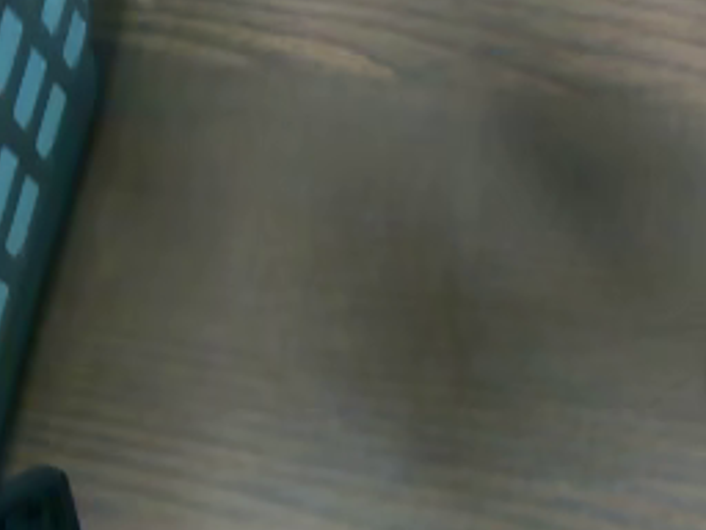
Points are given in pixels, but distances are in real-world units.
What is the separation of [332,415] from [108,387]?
0.270 ft

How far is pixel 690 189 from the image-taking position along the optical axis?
34.0 cm

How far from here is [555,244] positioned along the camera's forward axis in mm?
341

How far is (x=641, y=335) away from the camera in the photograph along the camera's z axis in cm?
32.4

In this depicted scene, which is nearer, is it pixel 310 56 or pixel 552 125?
pixel 552 125

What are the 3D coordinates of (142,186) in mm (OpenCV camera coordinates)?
(-82, -32, 372)

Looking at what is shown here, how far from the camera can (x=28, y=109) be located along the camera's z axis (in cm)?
31.3

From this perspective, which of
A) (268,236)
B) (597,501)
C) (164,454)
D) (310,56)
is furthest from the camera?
(310,56)

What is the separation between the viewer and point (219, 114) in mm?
378

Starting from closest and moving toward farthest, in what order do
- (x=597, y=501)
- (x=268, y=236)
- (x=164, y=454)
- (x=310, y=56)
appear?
(x=597, y=501), (x=164, y=454), (x=268, y=236), (x=310, y=56)

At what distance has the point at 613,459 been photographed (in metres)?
0.312

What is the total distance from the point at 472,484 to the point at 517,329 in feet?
0.189

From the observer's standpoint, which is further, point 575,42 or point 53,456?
point 575,42

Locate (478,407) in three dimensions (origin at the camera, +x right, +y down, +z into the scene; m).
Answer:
(0.046, 0.051, 0.325)

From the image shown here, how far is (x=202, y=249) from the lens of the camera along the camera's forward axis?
360 millimetres

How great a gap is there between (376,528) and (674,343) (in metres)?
0.126

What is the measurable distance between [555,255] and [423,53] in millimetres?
105

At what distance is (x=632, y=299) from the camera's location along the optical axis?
329 millimetres

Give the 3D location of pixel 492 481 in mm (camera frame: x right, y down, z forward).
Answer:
(50, 76, 317)

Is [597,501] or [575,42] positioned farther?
[575,42]

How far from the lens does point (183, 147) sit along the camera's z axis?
37.6 centimetres

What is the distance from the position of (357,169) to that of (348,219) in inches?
0.84

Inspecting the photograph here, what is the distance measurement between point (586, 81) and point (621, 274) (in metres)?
0.086
